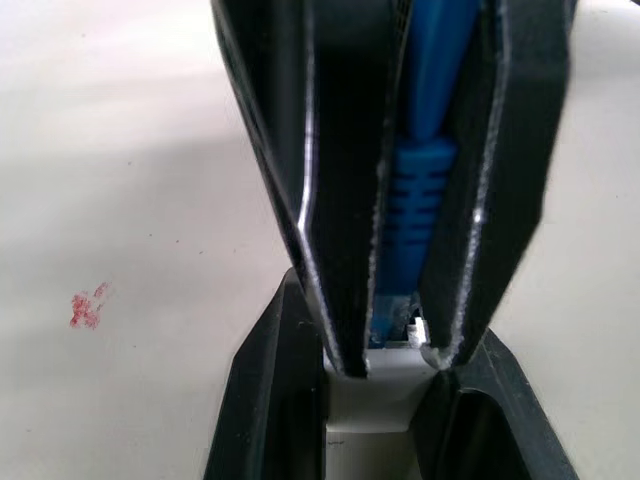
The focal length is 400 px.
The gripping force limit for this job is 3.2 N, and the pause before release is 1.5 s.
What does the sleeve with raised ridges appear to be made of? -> It appears to be made of flexible plastic or rubber.
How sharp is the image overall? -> Somewhat soft and slightly blurred.
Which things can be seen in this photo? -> Black gripper jaws, a blue cable with a connector, a white block-like piece and a pale surface with a red mark are visible.
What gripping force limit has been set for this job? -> 3.2 N
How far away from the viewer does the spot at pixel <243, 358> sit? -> Approximately 6.5 cm
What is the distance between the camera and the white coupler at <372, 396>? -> Approximately 6.9 cm
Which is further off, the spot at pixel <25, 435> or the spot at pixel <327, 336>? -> The spot at pixel <25, 435>
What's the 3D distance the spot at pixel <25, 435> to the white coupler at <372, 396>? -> Approximately 7.7 cm
